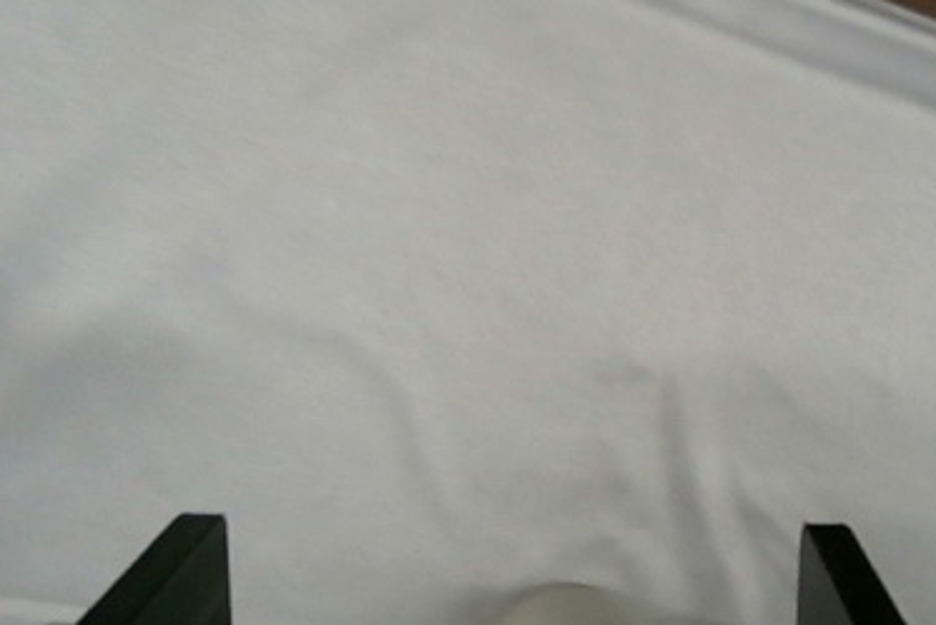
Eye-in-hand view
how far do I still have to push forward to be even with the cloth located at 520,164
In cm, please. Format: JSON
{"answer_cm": 28.0}

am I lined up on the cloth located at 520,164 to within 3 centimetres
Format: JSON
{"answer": false}

